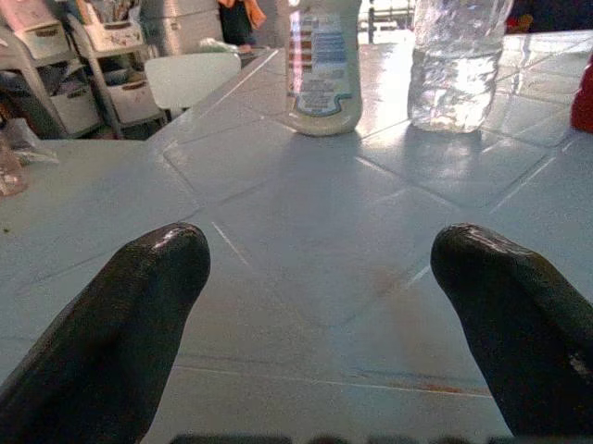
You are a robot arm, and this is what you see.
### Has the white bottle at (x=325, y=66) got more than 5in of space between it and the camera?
yes

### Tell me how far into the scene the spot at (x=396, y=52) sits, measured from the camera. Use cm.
about 61cm

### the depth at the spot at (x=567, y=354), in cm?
about 6cm

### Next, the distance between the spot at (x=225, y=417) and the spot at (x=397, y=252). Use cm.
about 10cm

